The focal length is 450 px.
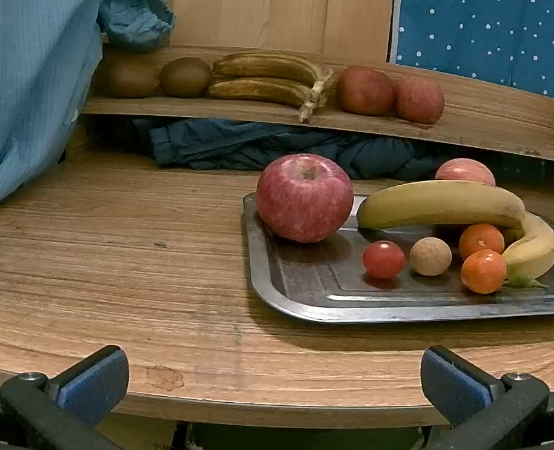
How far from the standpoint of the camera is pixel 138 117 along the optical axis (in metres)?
0.476

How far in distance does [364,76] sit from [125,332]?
41.8 cm

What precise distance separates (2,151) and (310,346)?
11.42 inches

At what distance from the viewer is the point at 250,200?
1.140 ft

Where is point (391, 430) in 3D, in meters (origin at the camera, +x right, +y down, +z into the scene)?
(0.049, 0.087, 0.176)

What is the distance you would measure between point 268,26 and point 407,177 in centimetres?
26.5

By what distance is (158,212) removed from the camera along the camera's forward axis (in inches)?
13.72

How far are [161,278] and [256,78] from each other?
349mm

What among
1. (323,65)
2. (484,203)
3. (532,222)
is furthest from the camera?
(323,65)

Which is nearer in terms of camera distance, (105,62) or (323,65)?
(105,62)

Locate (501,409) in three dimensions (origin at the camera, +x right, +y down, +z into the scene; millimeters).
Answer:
(45, 37, 78)

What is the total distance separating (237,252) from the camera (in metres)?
0.291

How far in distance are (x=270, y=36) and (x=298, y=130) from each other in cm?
16.9

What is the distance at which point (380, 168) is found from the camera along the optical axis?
498 mm

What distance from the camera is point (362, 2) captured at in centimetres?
53.9

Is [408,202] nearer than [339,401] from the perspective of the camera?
No

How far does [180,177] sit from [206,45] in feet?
0.657

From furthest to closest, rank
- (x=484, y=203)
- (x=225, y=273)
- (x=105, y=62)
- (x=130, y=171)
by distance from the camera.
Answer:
(x=105, y=62)
(x=130, y=171)
(x=484, y=203)
(x=225, y=273)

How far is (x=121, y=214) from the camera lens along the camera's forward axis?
336 millimetres

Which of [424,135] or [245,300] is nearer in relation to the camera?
[245,300]

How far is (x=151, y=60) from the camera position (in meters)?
0.519

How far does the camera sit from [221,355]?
0.190 metres

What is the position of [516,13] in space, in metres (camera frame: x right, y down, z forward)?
(0.345, -0.309, 0.539)
